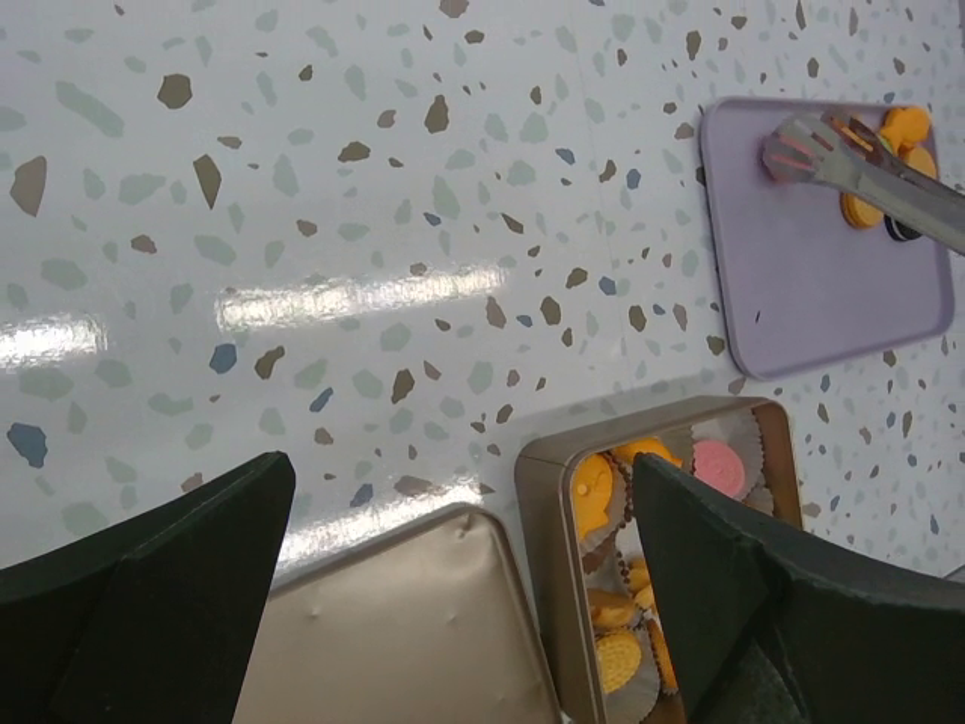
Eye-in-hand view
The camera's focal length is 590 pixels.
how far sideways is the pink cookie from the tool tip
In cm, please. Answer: 16.9 to the right
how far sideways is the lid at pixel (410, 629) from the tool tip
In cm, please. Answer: 3.8 to the left
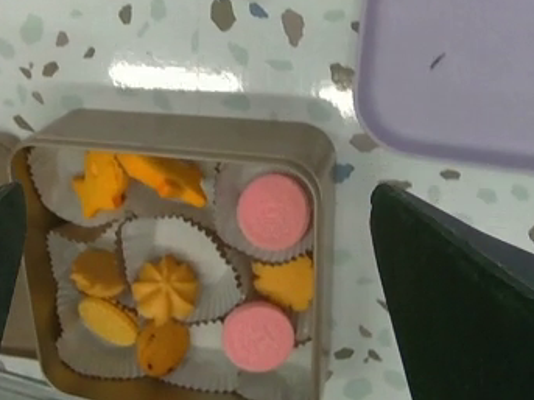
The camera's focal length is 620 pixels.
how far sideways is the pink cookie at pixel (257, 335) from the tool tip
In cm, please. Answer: 3.5 to the right
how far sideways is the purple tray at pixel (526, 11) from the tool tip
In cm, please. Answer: 15.9 to the right
